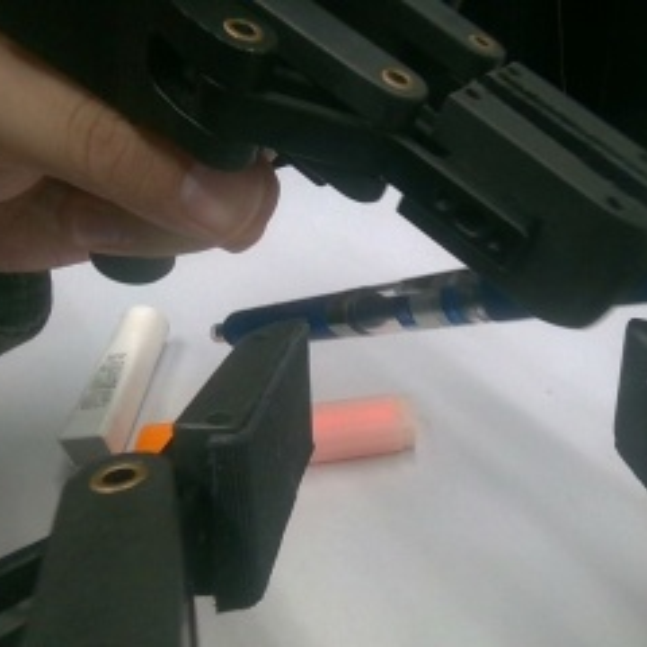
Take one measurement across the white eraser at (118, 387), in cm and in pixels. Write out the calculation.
Actual span ≈ 2.5 cm
Edge pixels: (92, 374), (142, 400)
Span in the image = sqrt((142 - 92)^2 + (400 - 374)^2) = 56 px
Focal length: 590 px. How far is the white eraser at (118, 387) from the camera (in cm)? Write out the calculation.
Distance = focal length * actual span / span in the image = 590 * 2.5 / 56 = 26.3 cm
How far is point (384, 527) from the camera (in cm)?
22.0
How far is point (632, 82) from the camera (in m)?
1.357
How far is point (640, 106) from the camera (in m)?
1.384
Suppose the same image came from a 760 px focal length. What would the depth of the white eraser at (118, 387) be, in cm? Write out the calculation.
Distance = focal length * actual span / span in the image = 760 * 2.5 / 56 = 33.9 cm
